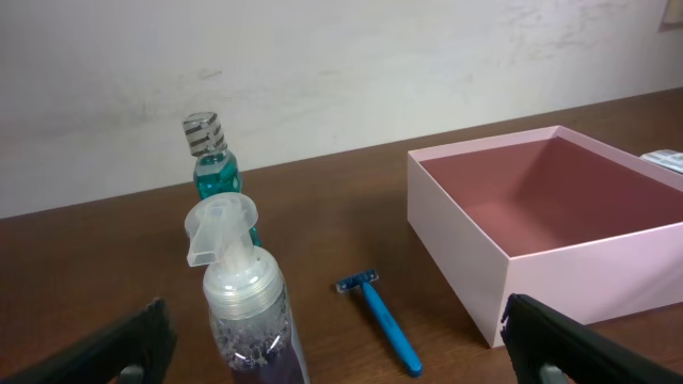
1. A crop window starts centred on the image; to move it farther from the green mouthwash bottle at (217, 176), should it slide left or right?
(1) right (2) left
1
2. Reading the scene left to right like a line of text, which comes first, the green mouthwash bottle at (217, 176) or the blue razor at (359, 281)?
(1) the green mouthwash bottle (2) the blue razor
1
